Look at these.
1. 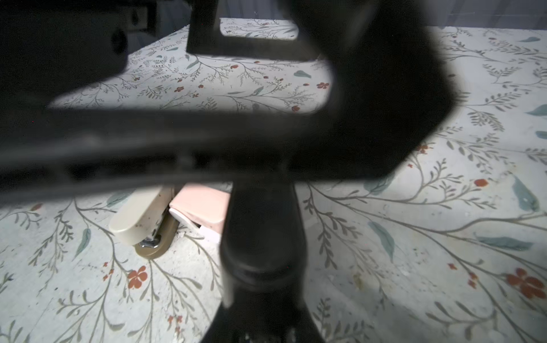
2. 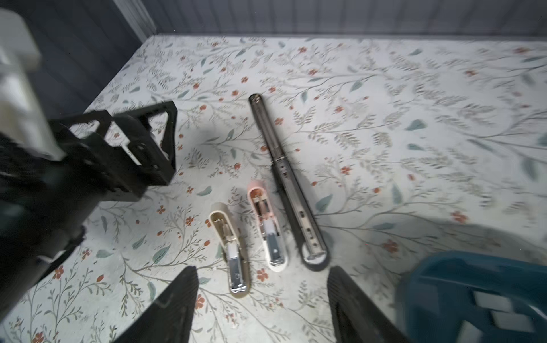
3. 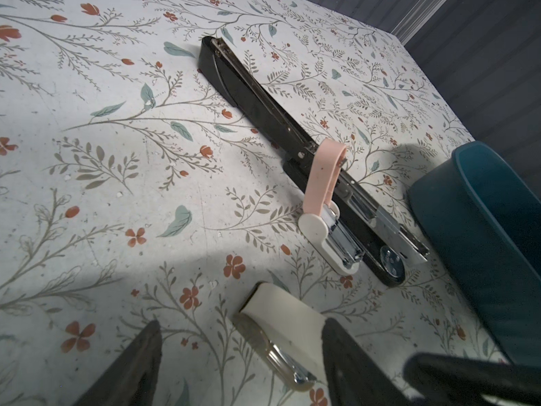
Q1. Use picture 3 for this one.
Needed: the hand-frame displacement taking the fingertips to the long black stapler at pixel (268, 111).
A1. Right 2.8cm, up 5.9cm, forward 16.9cm

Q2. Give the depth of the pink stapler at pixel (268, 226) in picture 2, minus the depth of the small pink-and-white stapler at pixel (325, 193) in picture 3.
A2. 7.9cm

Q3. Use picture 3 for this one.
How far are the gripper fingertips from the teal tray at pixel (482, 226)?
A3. Around 27.0cm

